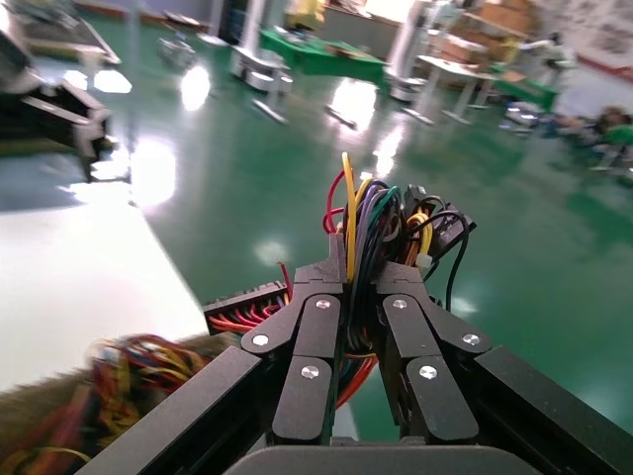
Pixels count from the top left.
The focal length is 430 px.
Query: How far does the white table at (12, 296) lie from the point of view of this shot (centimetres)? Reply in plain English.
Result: The white table at (12, 296) sits 79.6 centimetres from the camera.
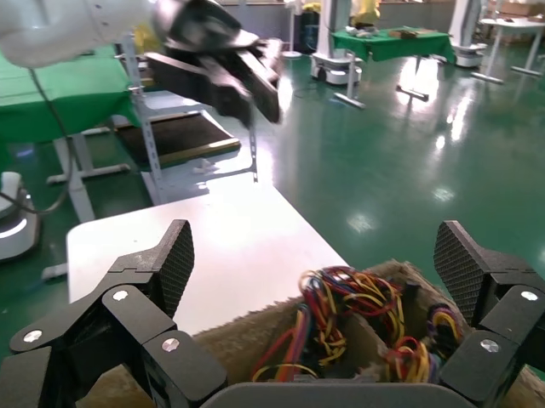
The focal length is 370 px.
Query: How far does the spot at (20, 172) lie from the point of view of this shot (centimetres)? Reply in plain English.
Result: The spot at (20, 172) sits 264.7 centimetres from the camera.
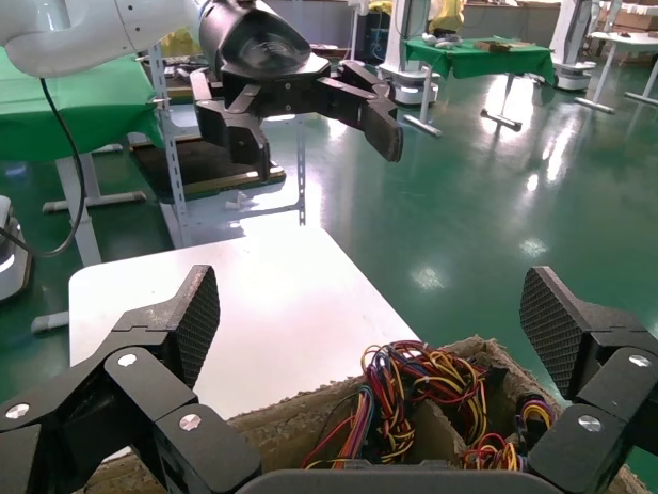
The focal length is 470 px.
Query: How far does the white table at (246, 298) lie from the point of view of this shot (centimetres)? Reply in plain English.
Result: The white table at (246, 298) sits 92.0 centimetres from the camera.
